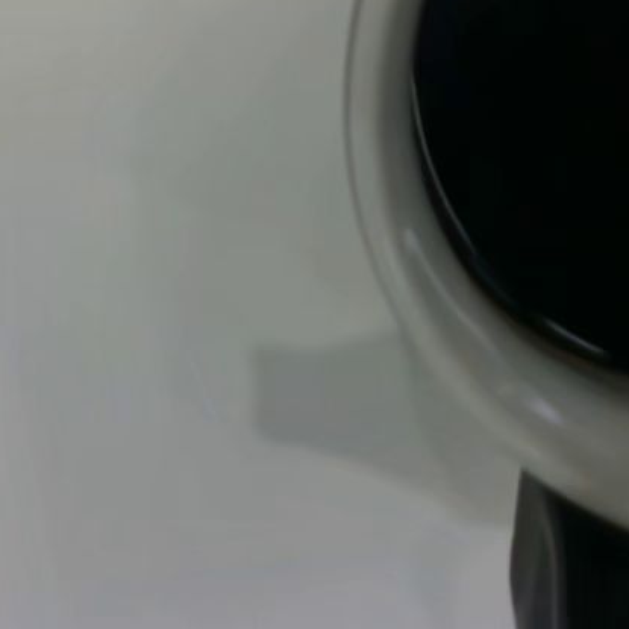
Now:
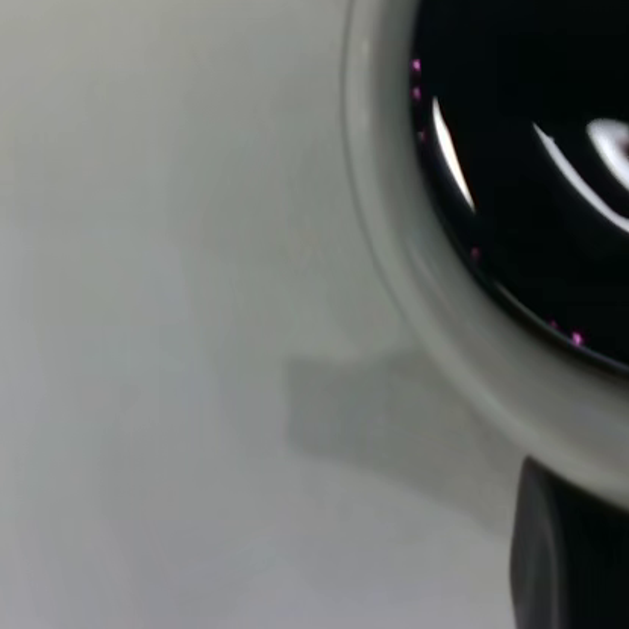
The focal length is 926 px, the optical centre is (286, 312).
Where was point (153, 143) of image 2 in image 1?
out of view
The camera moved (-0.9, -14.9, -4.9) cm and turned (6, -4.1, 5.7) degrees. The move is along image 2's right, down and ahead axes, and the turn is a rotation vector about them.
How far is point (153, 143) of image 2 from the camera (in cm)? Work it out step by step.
Same point in image 1: out of view, so can't triangulate
Depth ~ 56.7 cm
